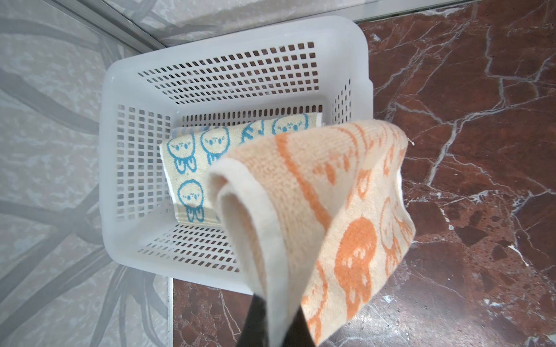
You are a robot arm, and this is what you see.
Please determine how far apart the spot at [299, 79] and the blue-bunny towel at [193, 156] are. In metres, please. Tell me briefly.
Roughly 0.186 m.
I want to know how far the blue-bunny towel at [193, 156] is from the camera. In metres, please. Tell me briefly.
0.295 m or so.
Tell me how far it is between the spot at [84, 318] and the white plastic basket at [132, 71]. In metres, please. Tell me briefly.
Around 0.361 m, point to point.
How far back from the lens is the white plastic basket at [132, 71] (metres)? Answer in a sentence.
I'd say 0.273 m.
Camera-to-spot at [84, 193] range (metres)? Answer in a sentence.
The camera is 0.300 m from the spot at [84, 193].
Which is farther away in this picture, the spot at [467, 105] or the spot at [84, 318]? Answer in a sentence.
My answer is the spot at [84, 318].
in the picture how much farther away the spot at [98, 245] is than the spot at [370, 179]
In metres, please. Tell me briefly.
Close to 0.170 m.
I'd like to know the distance between the spot at [370, 179] and the spot at [98, 245]. In metres, please. Tell me briefly.
About 0.414 m, straight-line.
